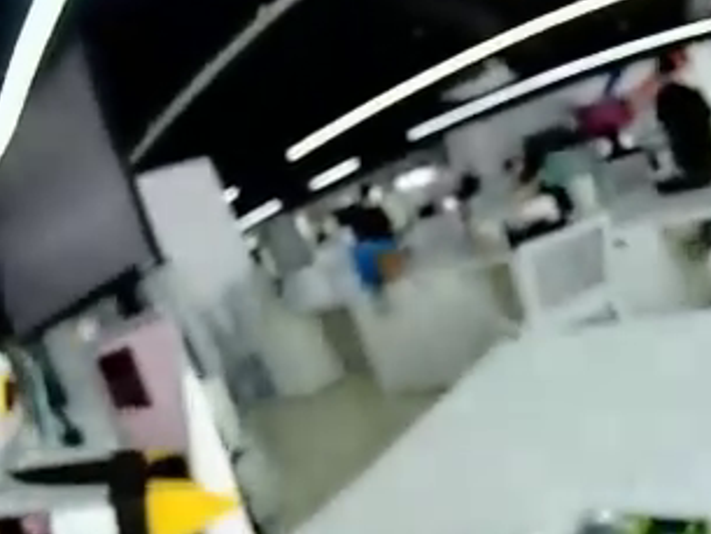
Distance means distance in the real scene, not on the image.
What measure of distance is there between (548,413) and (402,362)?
2374 mm

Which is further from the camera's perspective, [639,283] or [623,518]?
[639,283]

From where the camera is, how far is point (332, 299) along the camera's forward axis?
340.2 cm

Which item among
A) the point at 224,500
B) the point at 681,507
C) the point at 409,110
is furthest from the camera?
the point at 409,110

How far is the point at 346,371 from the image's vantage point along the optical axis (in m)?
3.952

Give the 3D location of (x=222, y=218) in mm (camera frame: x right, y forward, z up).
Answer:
(-1295, 4789, 509)

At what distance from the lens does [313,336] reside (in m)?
3.851

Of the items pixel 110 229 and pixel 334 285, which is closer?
pixel 110 229

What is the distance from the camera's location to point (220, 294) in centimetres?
444.6

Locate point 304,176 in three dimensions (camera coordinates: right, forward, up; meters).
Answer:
(-0.533, 5.345, 1.001)

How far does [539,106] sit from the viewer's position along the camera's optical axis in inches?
178.74

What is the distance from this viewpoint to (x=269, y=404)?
13.668 ft

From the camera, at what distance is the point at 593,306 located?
1.828 meters

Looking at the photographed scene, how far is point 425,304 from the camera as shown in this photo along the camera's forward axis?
9.519 feet

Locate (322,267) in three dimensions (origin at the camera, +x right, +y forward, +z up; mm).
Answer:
(-225, 3461, 0)

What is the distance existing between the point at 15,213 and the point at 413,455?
0.838m

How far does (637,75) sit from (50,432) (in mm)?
5242

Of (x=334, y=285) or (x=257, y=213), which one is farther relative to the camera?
(x=257, y=213)

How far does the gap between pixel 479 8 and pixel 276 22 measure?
5.836 feet

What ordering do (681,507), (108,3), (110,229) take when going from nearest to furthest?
(681,507), (110,229), (108,3)

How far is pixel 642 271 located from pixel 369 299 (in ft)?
5.406

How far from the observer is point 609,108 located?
162.84 inches

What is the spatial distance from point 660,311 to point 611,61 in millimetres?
3243
